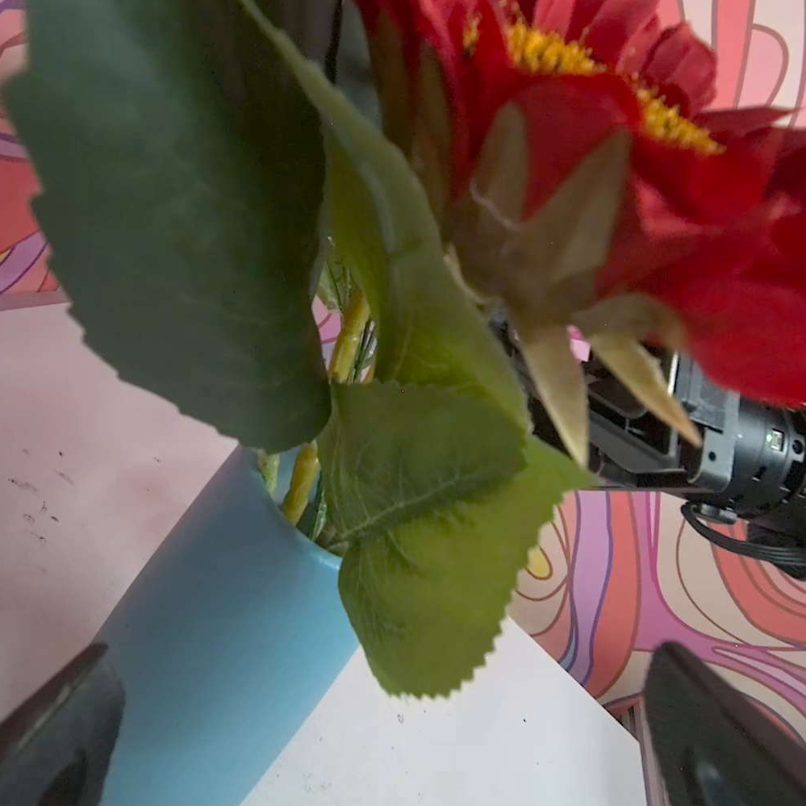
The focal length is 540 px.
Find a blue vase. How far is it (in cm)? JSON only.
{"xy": [230, 637], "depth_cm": 17.2}
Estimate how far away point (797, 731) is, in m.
0.571
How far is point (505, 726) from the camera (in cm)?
46.3
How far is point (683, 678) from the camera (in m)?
0.083
